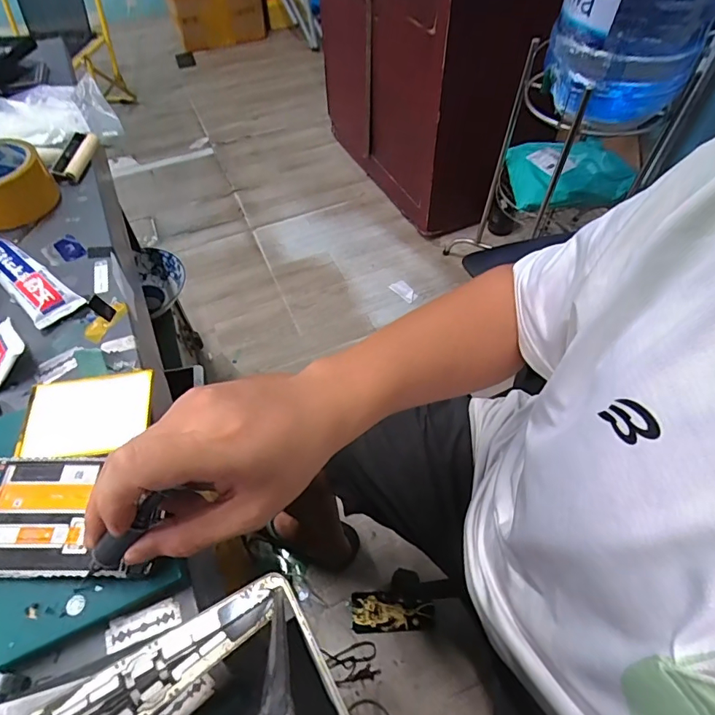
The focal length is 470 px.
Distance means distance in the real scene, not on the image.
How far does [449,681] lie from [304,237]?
1.261 meters

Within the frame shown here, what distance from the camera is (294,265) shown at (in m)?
1.499

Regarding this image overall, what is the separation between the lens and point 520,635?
0.356 meters

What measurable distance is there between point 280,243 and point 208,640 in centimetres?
141.9

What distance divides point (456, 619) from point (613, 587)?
0.749 meters

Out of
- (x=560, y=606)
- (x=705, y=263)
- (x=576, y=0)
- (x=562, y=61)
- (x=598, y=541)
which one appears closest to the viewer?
(x=705, y=263)

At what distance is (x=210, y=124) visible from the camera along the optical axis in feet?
6.639

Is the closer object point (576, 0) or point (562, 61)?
point (576, 0)

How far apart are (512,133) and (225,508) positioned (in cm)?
117.0

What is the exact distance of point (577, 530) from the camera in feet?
0.881

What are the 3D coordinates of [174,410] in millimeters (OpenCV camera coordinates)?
(-97, 28, 243)

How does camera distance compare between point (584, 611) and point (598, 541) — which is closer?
point (598, 541)

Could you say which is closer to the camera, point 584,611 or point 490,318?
point 584,611

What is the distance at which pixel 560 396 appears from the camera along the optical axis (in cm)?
30.1

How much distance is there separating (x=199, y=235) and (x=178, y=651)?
60.93 inches

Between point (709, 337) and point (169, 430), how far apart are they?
0.826 feet

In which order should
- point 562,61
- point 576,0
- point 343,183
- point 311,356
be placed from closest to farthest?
point 576,0, point 562,61, point 311,356, point 343,183

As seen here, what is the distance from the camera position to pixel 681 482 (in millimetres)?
209

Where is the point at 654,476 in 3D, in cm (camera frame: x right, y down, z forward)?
(13.8, 5.5, 22.0)

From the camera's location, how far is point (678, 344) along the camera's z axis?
0.699ft

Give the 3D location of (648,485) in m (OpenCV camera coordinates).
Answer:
(0.136, 0.060, 0.223)

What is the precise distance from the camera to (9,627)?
255 mm

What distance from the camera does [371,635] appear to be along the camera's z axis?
2.900 ft
